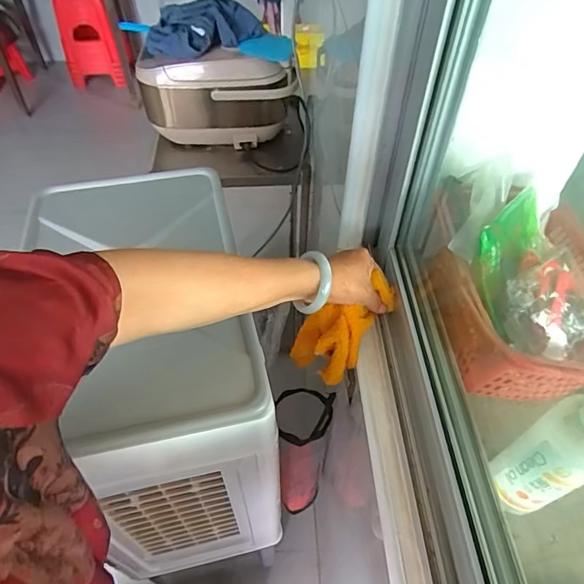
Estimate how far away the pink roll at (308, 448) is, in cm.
84.6
